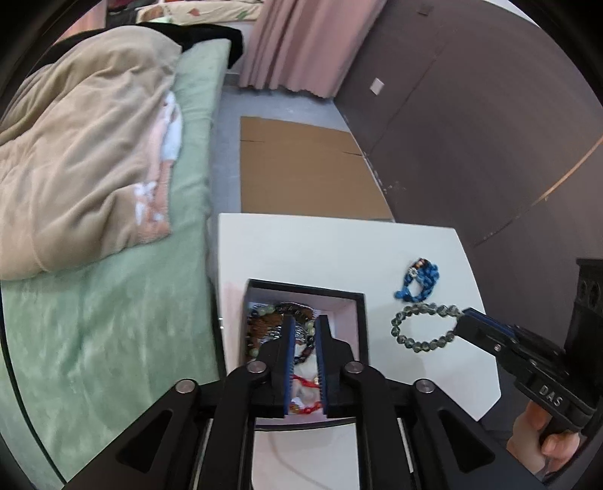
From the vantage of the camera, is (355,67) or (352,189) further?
(355,67)

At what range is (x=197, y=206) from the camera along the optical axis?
26.7 cm

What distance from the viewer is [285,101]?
1263mm

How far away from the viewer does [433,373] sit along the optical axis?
0.844 ft

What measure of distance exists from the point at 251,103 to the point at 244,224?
1295mm

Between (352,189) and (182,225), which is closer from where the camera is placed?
(182,225)

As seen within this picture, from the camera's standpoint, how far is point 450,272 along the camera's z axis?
13.78 inches

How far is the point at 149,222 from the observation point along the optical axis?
206 millimetres

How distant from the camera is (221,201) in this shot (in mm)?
795

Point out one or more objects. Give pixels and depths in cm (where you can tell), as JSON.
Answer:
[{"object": "dark wall", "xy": [490, 132]}, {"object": "black jewelry box", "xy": [361, 320], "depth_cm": 20.0}, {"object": "white table", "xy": [332, 248], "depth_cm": 29.1}, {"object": "blue woven bracelet", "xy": [418, 279]}, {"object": "grey-green beaded bracelet", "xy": [421, 323]}, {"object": "green sheet", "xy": [112, 339], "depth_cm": 16.3}]

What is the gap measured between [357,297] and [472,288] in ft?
1.022

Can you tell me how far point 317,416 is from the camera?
175 millimetres

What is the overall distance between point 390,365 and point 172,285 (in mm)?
262

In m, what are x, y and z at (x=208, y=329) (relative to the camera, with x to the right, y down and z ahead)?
(-0.095, 0.068, 0.213)

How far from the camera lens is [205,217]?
0.886 ft

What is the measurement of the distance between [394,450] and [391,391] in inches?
1.01

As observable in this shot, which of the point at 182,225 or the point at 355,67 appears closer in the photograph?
the point at 182,225

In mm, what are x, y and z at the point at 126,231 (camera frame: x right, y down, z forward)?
(-190, -33, 195)
